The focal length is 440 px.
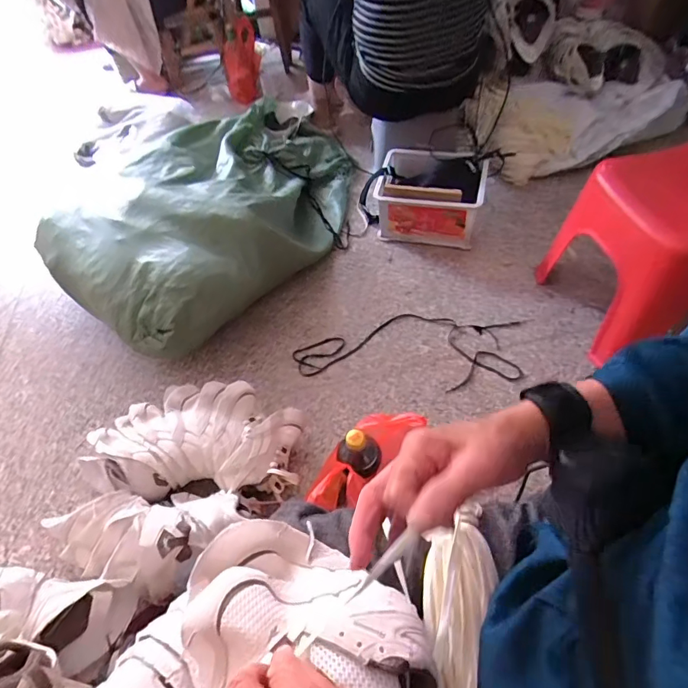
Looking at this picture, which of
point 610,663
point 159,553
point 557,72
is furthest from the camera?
point 557,72

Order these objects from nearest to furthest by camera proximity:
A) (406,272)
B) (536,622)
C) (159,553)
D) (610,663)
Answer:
(610,663)
(536,622)
(159,553)
(406,272)

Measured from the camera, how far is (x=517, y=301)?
44.45 inches

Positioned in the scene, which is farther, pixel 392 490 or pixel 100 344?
pixel 100 344

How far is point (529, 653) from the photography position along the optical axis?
1.117 ft

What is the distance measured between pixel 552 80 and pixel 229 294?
1381 millimetres

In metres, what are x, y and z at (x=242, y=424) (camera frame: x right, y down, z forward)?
(-0.199, 0.156, 0.851)

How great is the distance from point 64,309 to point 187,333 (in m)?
0.561

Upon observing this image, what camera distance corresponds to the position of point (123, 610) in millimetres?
663

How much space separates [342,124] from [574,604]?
1.917 metres

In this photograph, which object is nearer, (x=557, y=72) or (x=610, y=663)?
(x=610, y=663)

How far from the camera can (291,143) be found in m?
1.462

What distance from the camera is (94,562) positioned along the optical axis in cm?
71.7

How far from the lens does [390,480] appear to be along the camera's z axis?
0.992 ft

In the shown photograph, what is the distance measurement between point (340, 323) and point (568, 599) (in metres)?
0.851

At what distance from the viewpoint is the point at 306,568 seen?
1.374 ft

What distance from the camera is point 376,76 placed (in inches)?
48.27

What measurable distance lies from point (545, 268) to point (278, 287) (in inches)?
27.10

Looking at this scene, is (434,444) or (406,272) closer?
(434,444)

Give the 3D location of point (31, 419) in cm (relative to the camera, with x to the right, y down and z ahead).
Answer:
(-75.6, 18.2, 105.8)

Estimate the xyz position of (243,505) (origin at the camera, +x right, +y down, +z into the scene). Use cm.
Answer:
(-18.5, 29.8, 80.5)

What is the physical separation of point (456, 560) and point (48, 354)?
46.88 inches

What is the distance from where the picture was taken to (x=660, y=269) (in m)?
0.890
